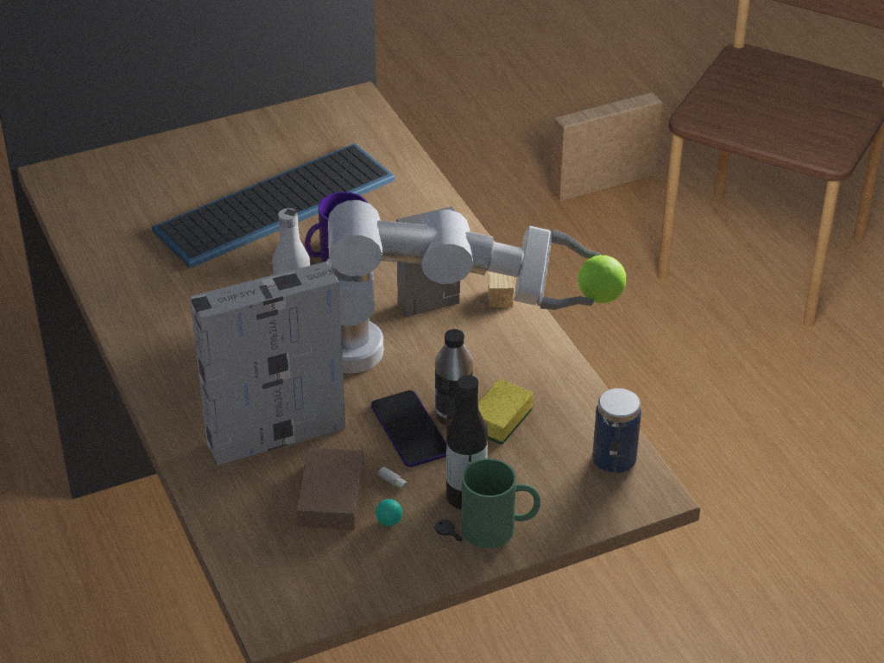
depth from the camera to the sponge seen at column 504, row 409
Roughly 9.2 ft.

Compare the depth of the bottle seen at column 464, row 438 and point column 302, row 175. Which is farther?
Point column 302, row 175 sits farther back.

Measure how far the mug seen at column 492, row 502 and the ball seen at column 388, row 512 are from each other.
About 0.5 ft apart.

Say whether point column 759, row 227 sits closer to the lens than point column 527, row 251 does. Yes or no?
No

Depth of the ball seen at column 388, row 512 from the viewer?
It's roughly 8.7 ft from the lens.

